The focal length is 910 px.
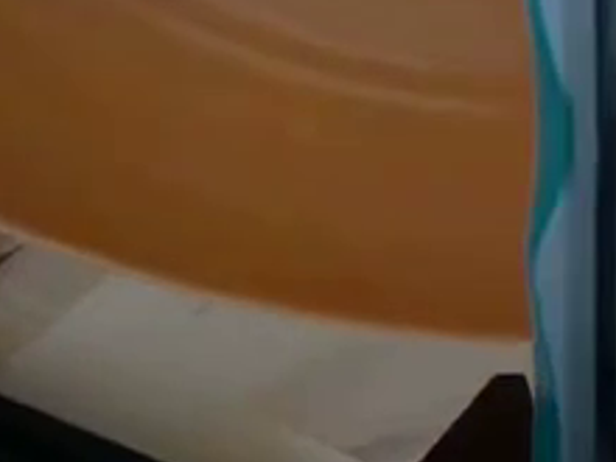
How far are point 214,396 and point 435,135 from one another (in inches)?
4.48

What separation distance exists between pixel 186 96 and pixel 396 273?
38 millimetres

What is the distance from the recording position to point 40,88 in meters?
0.126

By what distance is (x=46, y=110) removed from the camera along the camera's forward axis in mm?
127

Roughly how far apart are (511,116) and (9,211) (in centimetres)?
7.0

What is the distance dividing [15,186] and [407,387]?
0.112m

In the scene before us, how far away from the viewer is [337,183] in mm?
133

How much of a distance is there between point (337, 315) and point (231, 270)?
0.016 meters

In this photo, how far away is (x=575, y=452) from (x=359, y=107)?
0.073 m

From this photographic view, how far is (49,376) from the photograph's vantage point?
0.226 metres

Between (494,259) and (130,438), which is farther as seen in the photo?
(130,438)

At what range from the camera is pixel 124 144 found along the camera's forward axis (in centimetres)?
13.0

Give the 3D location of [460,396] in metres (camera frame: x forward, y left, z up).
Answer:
(0.210, -0.036, -0.039)

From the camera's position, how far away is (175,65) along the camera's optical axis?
12.8cm

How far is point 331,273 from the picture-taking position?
0.435ft

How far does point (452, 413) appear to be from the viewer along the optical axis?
21.8 cm

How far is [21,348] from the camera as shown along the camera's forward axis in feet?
0.713

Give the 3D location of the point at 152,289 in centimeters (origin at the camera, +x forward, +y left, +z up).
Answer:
(19.3, 3.0, -1.2)

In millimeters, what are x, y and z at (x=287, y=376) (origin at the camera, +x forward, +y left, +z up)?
(213, 4, -34)
